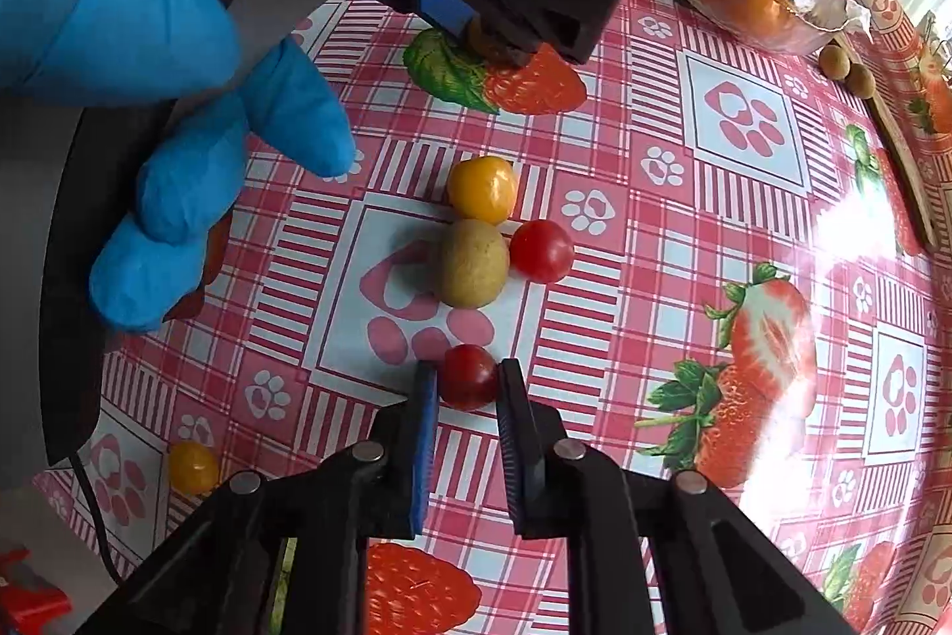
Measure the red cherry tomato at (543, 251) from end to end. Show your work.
Real size ≈ 2.0 cm
Edges: (513, 236), (571, 265)
Apparent size = √((571 − 513)² + (265 − 236)²) = 65 px
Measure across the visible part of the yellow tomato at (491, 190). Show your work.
Real size ≈ 2.3 cm
Edges: (447, 190), (517, 190)
Apparent size = 517 − 447 = 70 px
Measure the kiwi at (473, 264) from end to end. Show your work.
Real size ≈ 2.6 cm
Edges: (469, 308), (479, 220)
Apparent size = √((479 − 469)² + (308 − 220)²) = 89 px
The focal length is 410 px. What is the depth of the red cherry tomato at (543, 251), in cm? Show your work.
Depth = focal length × real size / apparent size = 410 × 2.0 / 65 = 12.6 cm
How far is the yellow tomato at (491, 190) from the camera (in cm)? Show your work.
Depth = focal length × real size / apparent size = 410 × 2.3 / 70 = 13.5 cm
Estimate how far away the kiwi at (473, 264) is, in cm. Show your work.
Depth = focal length × real size / apparent size = 410 × 2.6 / 89 = 12.0 cm
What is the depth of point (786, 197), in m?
0.140
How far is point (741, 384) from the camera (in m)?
0.120
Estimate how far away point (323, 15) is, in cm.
18.2
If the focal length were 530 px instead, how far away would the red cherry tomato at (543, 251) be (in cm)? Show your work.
Depth = focal length × real size / apparent size = 530 × 2.0 / 65 = 16.3 cm
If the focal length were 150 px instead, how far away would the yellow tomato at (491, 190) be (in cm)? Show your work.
Depth = focal length × real size / apparent size = 150 × 2.3 / 70 = 4.9 cm
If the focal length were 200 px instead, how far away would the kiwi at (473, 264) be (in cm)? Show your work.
Depth = focal length × real size / apparent size = 200 × 2.6 / 89 = 5.8 cm
